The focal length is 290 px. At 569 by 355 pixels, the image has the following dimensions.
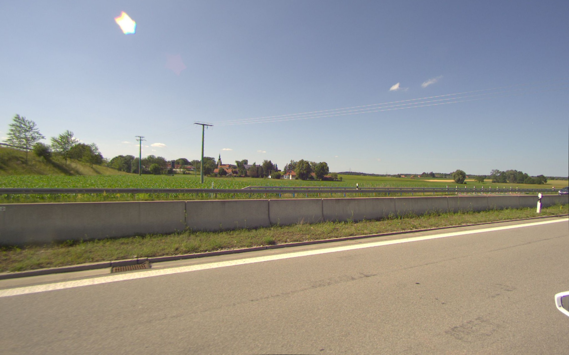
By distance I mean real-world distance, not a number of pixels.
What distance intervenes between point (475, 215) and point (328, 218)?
7.13 m

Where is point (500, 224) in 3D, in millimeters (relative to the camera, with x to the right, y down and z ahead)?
(7902, 1576, 10754)

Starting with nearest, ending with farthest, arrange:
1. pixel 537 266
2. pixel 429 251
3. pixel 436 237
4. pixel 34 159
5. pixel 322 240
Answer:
pixel 537 266 < pixel 429 251 < pixel 322 240 < pixel 436 237 < pixel 34 159

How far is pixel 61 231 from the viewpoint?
596 centimetres

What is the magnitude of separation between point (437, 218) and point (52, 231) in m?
11.8

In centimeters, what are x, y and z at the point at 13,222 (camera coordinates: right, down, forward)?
(-529, 80, 564)

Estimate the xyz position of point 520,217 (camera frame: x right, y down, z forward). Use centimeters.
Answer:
(1061, 165, 1323)

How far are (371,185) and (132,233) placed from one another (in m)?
26.0

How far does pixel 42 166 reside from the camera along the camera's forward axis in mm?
65200

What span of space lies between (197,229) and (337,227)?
13.0 ft

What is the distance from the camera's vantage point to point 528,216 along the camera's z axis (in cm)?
1323

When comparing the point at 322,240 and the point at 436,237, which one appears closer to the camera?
the point at 322,240

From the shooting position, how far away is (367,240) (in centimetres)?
734

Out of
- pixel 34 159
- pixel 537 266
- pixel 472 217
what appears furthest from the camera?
pixel 34 159

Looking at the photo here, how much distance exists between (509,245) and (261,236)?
5976 millimetres

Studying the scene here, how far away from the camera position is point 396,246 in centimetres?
690

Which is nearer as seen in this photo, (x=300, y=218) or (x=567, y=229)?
(x=300, y=218)

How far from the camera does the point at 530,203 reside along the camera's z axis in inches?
676

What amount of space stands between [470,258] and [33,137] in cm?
7955

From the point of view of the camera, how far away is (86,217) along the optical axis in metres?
6.24

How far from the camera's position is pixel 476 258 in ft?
19.2

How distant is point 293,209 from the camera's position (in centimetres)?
895

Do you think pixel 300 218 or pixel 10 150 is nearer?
pixel 300 218
